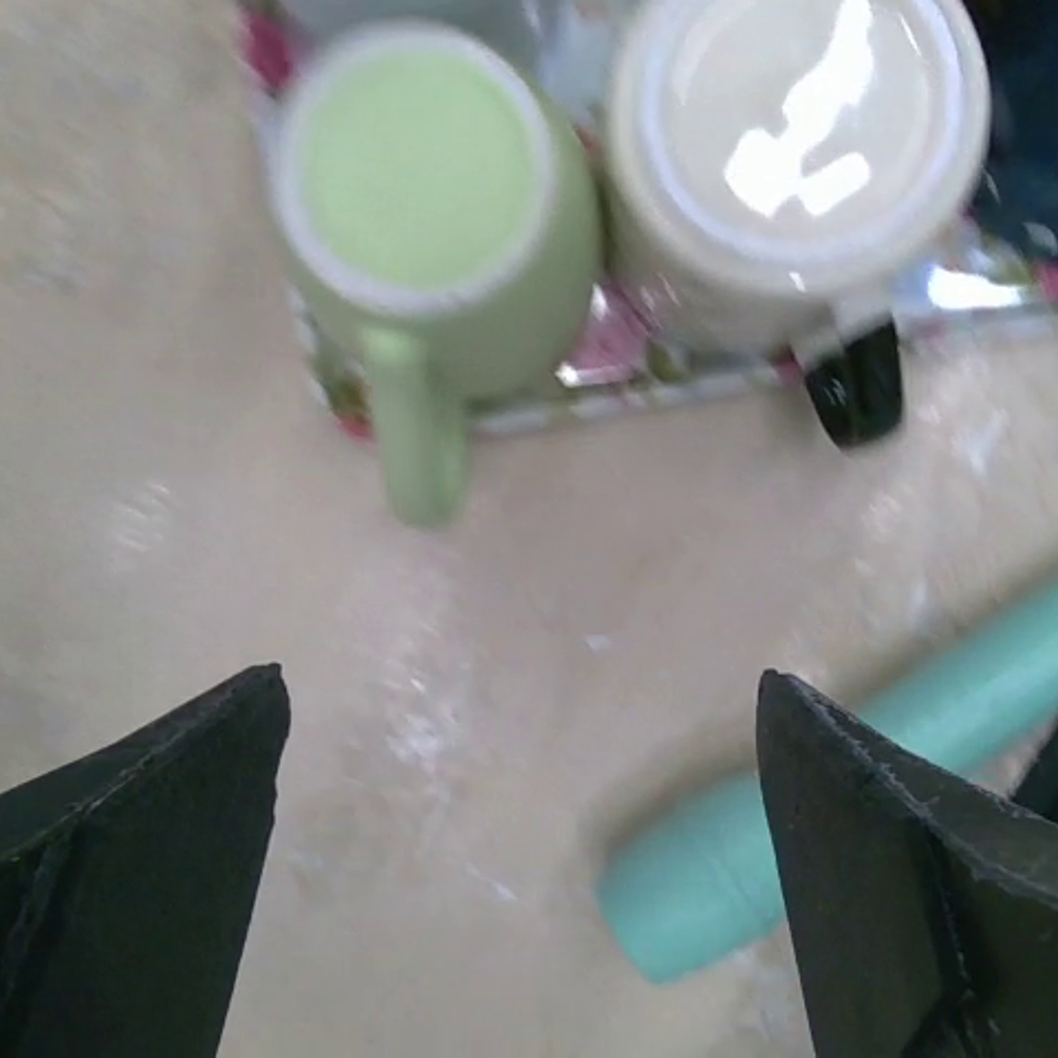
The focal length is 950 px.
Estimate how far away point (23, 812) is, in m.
0.088
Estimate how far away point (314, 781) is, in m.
0.307
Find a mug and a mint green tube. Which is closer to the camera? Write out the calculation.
Mug: pixel (430, 170), depth ≈ 18.9 cm
Mint green tube: pixel (691, 898), depth ≈ 26.9 cm
Compare the depths: 18.9 < 26.9
Closer: mug
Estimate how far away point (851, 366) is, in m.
0.225
